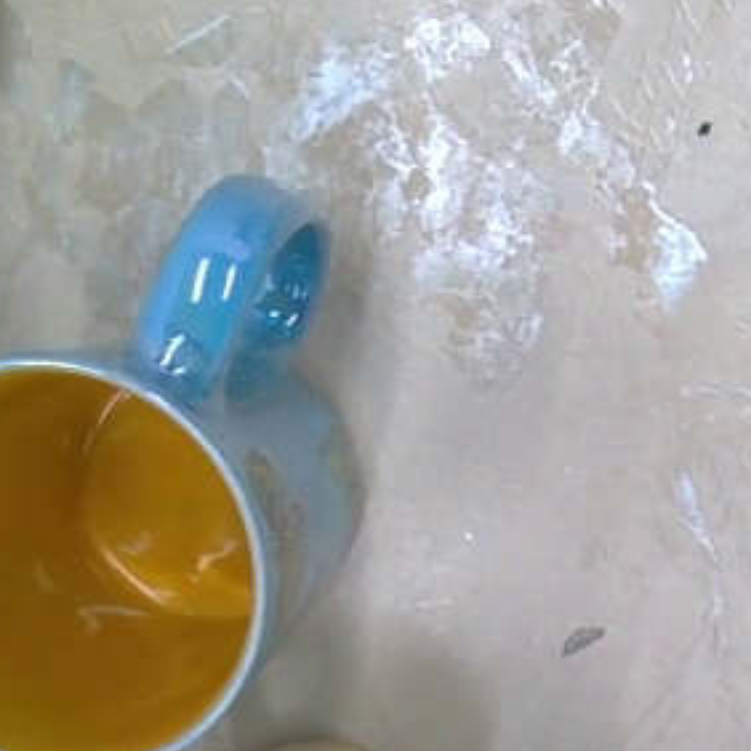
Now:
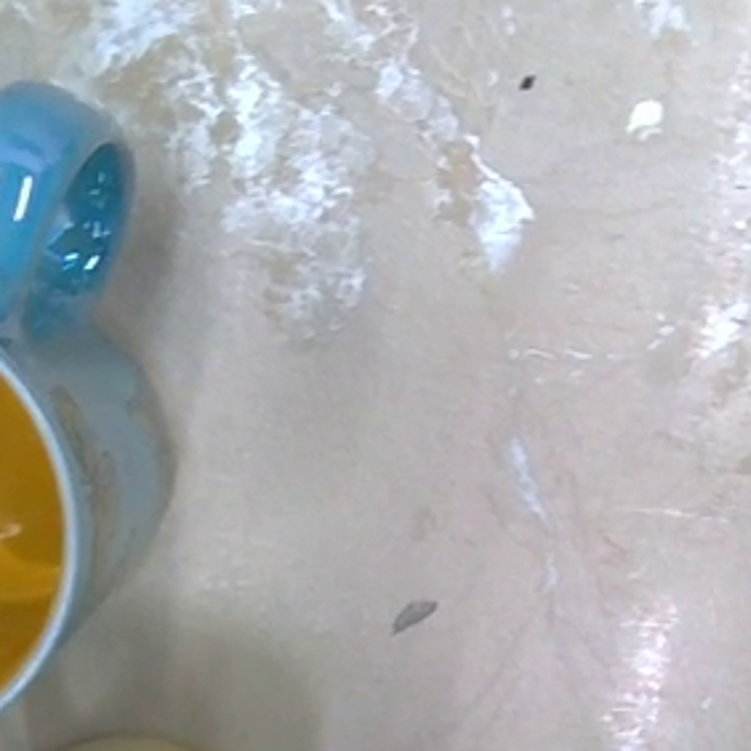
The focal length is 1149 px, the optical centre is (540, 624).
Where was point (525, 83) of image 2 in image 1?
[703, 129]
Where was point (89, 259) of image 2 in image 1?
[289, 317]
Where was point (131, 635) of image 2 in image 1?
[324, 648]
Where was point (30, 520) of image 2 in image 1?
[237, 544]
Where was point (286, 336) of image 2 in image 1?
[468, 377]
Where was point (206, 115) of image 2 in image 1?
[399, 173]
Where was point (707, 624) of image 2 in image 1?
out of view
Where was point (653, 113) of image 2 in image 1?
out of view
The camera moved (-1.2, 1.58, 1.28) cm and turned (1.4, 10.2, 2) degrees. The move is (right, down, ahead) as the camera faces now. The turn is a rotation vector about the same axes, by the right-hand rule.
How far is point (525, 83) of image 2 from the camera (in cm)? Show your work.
In image 1: (703, 129)
Lens distortion: small
Corrected for the turn = (703, 129) rotated by (-1.4, -10.2, -2) degrees = (480, 164)
Disparity in y = 164 − 83 = 81 px
Pixels from centre = 164 − 624 = -460 px
Depth = (focal length × move down − pixels from centre × move ahead) / disparity = (1149 × 1.58 − (-460) × 1.28) / 81 = (1815.42 − (-588.8)) / 81 = 2404.22 / 81 = 29.7 cm
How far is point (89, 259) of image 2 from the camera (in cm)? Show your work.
In image 1: (289, 317)
Lens distortion: small
Corrected for the turn = (289, 317) rotated by (-1.4, -10.2, -2) degrees = (55, 343)
Disparity in y = 343 − 259 = 84 px
Pixels from centre = 343 − 624 = -281 px
Depth = (focal length × move down − pixels from centre × move ahead) / disparity = (1149 × 1.58 − (-281) × 1.28) / 84 = (1815.42 − (-359.68)) / 84 = 2175.1 / 84 = 25.9 cm
